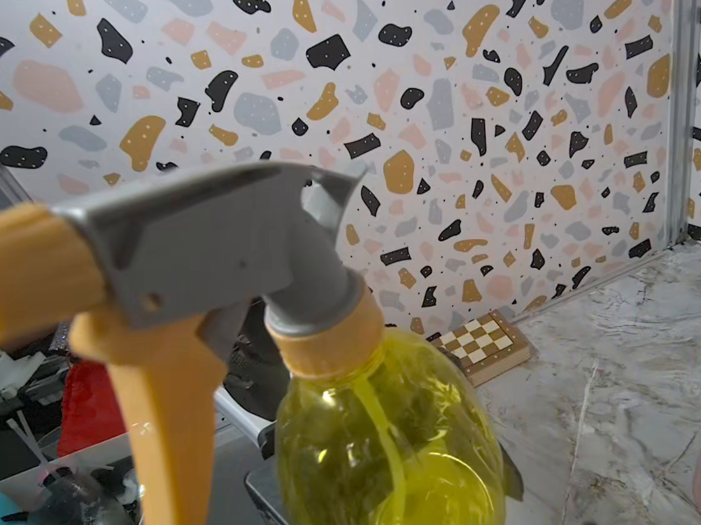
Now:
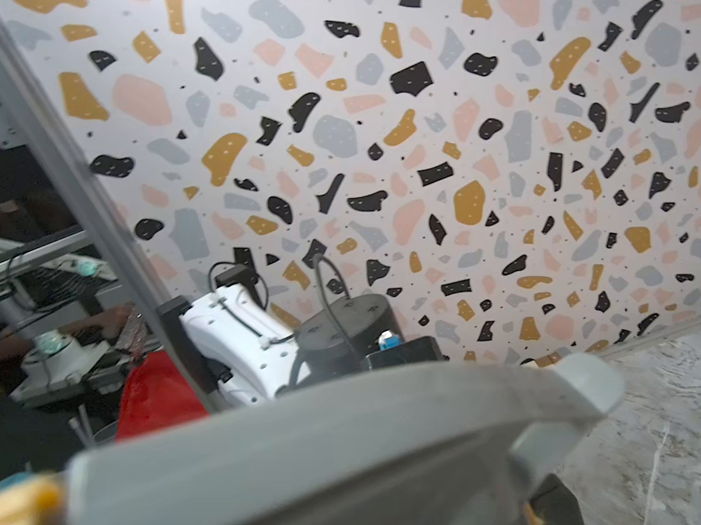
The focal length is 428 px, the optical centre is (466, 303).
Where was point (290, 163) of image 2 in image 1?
[214, 144]
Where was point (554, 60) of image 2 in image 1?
[466, 27]
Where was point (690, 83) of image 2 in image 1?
[596, 44]
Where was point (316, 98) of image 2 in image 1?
[233, 76]
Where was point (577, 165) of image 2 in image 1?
[499, 129]
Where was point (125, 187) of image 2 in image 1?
[39, 178]
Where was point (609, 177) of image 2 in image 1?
[530, 139]
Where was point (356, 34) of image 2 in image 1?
[266, 9]
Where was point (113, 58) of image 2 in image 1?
[10, 44]
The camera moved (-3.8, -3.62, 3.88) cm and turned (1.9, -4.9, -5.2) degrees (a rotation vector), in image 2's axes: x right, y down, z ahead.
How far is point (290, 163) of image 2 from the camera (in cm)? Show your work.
In image 1: (214, 144)
Lens distortion: small, but non-square pixels can throw off triangulation
Depth ≈ 60.1 cm
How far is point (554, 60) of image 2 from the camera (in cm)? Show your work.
In image 1: (466, 27)
Lens distortion: small, but non-square pixels can throw off triangulation
Depth ≈ 62.1 cm
